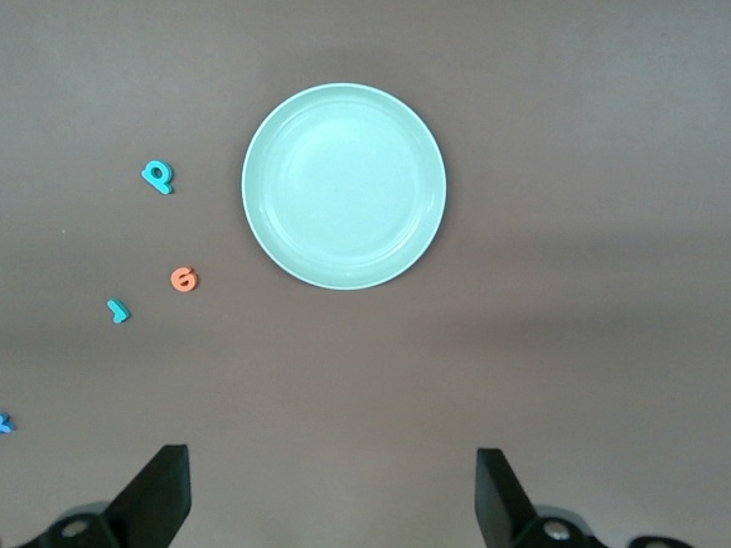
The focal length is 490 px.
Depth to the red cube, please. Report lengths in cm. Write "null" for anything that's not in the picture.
null
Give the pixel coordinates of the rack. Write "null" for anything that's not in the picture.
null
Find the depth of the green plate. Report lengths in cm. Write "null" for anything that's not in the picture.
That's 49.4cm.
